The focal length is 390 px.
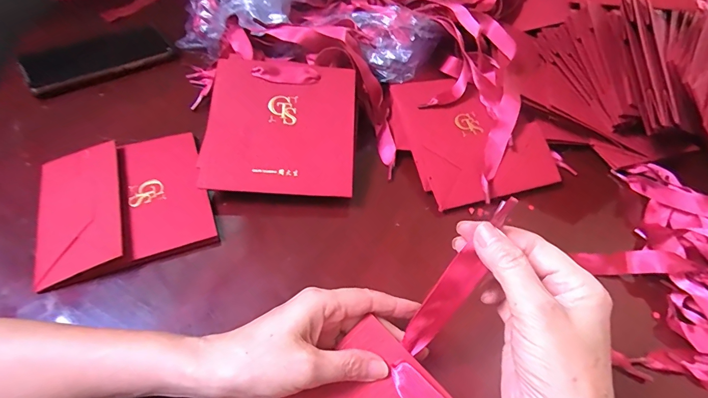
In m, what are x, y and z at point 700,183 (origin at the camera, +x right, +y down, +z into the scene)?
(0.406, -0.018, 0.456)

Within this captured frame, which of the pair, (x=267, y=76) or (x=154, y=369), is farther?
(x=267, y=76)

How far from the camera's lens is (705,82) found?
40.7 centimetres

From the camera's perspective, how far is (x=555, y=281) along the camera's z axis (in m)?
0.219

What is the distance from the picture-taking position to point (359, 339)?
268 millimetres

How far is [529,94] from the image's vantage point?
419 millimetres

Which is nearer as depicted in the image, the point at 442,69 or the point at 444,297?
the point at 444,297

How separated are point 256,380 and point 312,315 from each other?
4.8 centimetres

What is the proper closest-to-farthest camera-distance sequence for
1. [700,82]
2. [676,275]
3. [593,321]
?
[593,321] < [676,275] < [700,82]

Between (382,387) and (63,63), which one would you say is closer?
(382,387)

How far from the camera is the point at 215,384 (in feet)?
0.733

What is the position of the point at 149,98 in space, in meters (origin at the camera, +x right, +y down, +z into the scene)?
(-0.260, -0.127, 0.495)

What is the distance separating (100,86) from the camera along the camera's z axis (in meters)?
0.451

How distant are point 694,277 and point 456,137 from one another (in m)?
0.245

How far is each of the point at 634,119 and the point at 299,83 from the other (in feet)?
1.240

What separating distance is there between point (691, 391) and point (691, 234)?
151 mm

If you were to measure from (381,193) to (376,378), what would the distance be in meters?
0.190

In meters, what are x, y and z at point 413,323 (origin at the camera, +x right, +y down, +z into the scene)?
(0.039, 0.082, 0.255)

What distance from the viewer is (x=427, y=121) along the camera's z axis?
1.400 ft

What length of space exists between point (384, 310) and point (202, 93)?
321mm

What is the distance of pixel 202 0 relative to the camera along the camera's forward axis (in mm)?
484

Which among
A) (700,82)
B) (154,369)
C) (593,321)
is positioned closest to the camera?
(593,321)

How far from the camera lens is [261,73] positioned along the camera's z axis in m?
0.390
